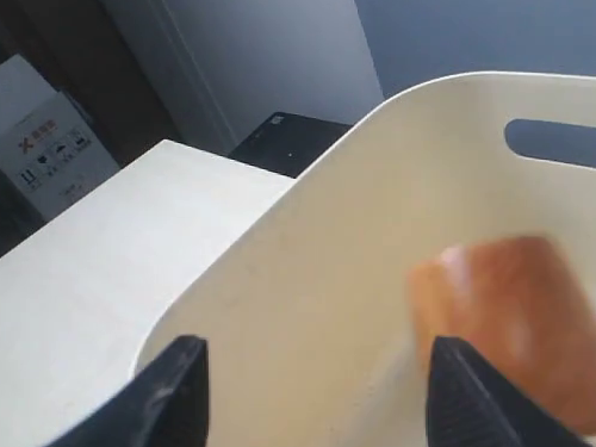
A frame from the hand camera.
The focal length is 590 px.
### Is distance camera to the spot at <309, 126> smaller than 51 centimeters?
no

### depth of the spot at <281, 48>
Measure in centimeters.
117.9

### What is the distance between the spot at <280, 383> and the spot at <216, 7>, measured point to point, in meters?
1.116

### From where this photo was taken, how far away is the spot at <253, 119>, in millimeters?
1470

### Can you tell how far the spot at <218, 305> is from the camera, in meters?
0.268

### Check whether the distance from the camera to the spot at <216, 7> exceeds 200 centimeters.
no

